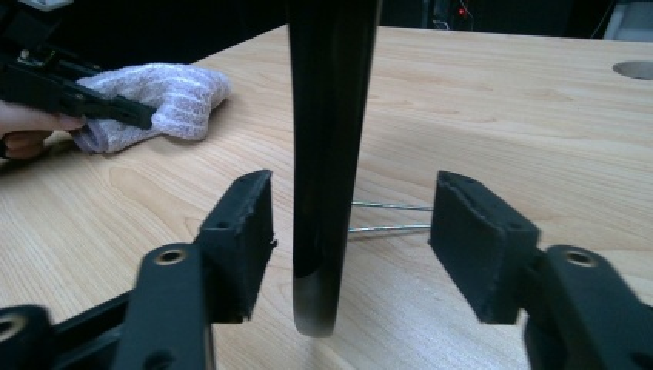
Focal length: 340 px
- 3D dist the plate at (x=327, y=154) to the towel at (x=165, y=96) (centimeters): 30
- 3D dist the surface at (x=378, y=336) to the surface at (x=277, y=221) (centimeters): 10
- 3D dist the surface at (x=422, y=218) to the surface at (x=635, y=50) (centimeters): 35
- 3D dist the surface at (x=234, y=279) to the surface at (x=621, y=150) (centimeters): 28
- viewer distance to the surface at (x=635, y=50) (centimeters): 36
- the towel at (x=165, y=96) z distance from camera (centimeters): 32
